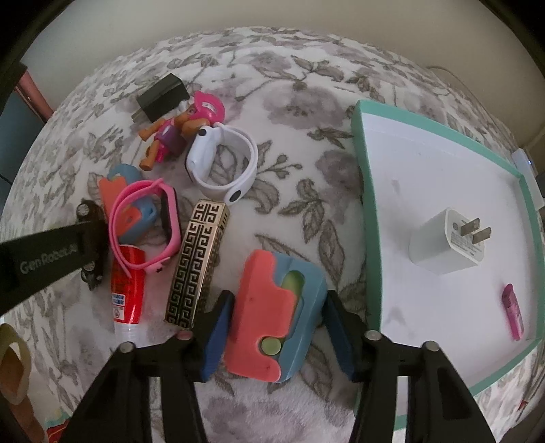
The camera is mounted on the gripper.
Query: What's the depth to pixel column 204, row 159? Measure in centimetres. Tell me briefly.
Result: Pixel column 204, row 159 has a depth from the camera of 12.8 centimetres.
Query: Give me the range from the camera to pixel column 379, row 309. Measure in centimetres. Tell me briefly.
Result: The depth of pixel column 379, row 309 is 9.3 centimetres.
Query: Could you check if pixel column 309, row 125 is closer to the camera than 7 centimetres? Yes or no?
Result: No.
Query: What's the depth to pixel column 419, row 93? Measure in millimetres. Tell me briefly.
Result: The camera is separated from pixel column 419, row 93 by 182 millimetres.
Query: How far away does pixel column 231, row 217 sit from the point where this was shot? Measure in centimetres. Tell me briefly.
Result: Relative to the camera, pixel column 231, row 217 sits at a depth of 13.8 centimetres.
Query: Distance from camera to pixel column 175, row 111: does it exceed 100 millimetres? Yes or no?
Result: Yes.
